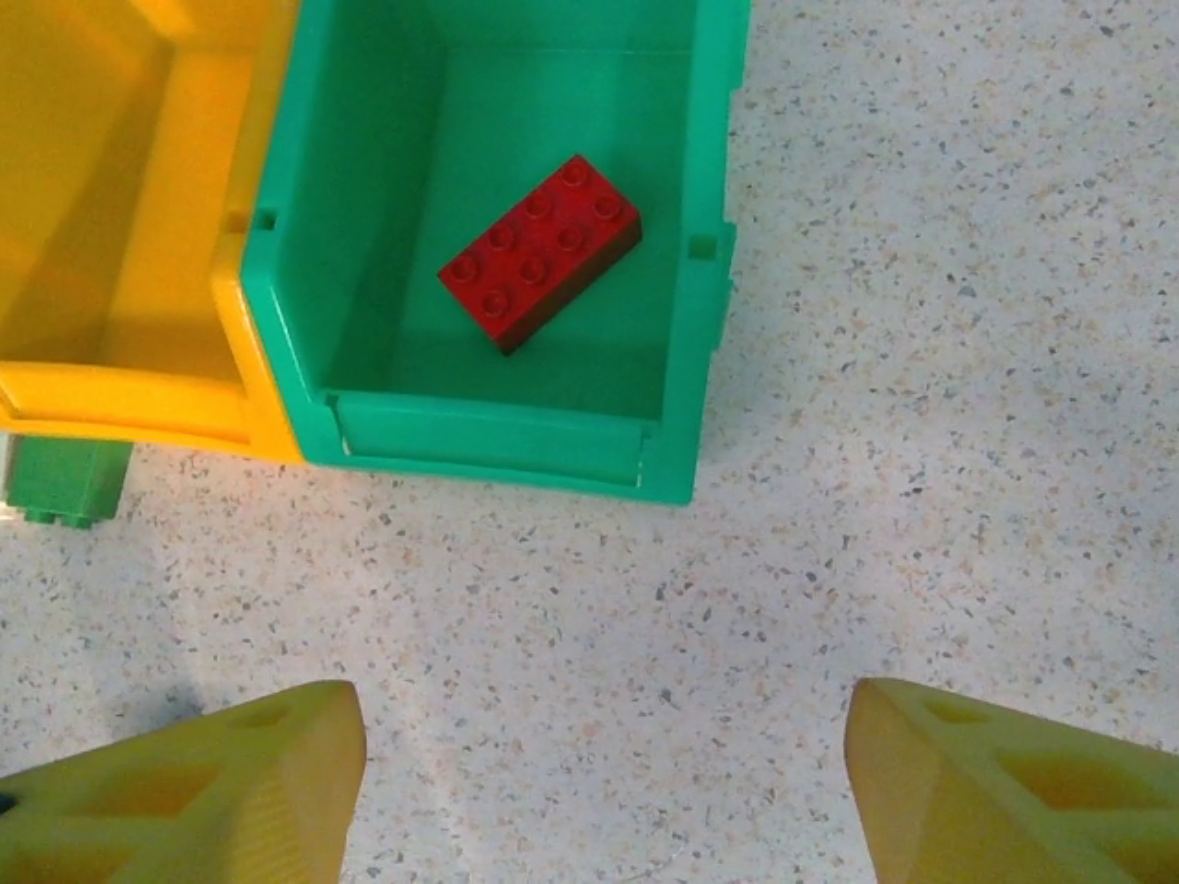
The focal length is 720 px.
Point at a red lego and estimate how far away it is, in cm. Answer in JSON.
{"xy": [575, 225], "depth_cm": 23.6}
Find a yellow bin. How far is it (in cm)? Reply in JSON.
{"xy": [137, 102], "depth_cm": 28.4}
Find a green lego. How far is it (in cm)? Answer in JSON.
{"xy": [67, 479], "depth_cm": 25.4}
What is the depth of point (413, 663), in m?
0.241
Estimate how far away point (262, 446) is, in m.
0.218
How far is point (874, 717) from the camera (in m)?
0.085
